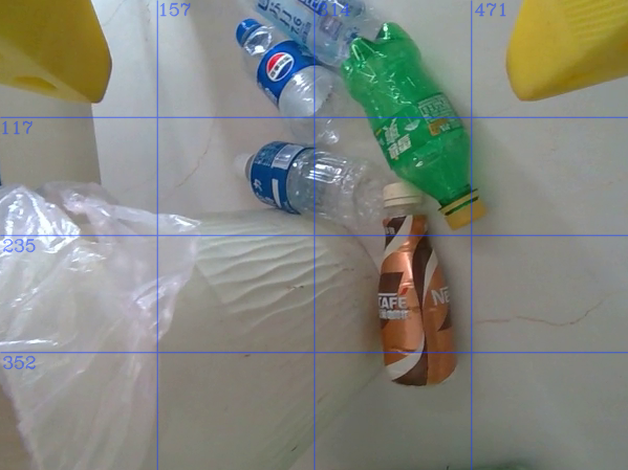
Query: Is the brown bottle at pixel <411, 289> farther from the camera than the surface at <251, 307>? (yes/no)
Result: yes
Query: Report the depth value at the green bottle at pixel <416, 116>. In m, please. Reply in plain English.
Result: 0.289 m or so.
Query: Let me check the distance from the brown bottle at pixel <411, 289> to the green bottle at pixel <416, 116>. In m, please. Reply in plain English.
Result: Estimated: 0.131 m.
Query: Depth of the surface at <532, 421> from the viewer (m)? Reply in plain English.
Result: I'd estimate 0.330 m.
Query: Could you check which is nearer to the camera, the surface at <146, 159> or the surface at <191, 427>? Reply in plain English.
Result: The surface at <191, 427>, by the look of it.
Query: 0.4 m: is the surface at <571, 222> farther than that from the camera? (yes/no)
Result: no
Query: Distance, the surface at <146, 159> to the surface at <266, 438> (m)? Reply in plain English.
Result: About 0.481 m apart.
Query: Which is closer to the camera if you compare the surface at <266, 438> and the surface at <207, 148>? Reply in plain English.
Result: The surface at <266, 438>.
